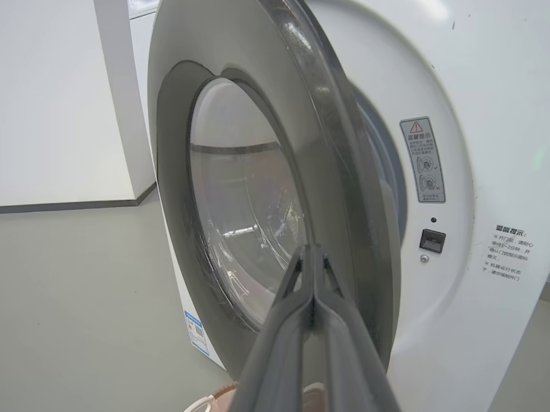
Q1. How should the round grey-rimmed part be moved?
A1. Push it gently by its rim so that it swings on its hinge, without forcing it.

Q2. What's the depth of the white wall located at (x=12, y=99) in this frame in feet?
A2. roughly 4.4 ft

Q3. Which is farther away in this picture, the spot at (x=143, y=231) or the spot at (x=446, y=260)?
A3. the spot at (x=143, y=231)

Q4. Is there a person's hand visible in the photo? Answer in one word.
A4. No

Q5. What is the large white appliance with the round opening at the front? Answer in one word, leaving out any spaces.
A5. Washer

Q6. 3 ft — is the spot at (x=43, y=93) closer than that to the camera? Return a boolean.
A6. false

